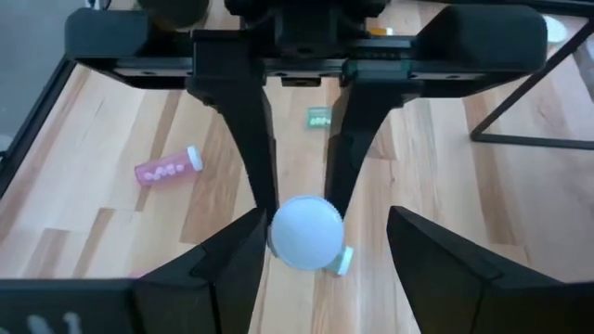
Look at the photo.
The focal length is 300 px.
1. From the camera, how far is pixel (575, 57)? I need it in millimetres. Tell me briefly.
Relative to the camera, pixel (575, 57) sits at a depth of 232 millimetres.
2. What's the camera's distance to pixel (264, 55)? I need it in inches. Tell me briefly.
The distance from the camera to pixel (264, 55) is 5.0 inches.
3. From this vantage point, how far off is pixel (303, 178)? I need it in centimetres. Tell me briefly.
The estimated depth of pixel (303, 178) from the camera is 32.3 centimetres.
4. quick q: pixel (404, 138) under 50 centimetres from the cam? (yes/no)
Yes
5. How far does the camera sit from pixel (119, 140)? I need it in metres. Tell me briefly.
Relative to the camera, pixel (119, 140) sits at a depth of 0.332 metres.
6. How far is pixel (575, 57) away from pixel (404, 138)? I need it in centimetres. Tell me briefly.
Pixel (404, 138) lies at a distance from pixel (575, 57) of about 16.0 centimetres.
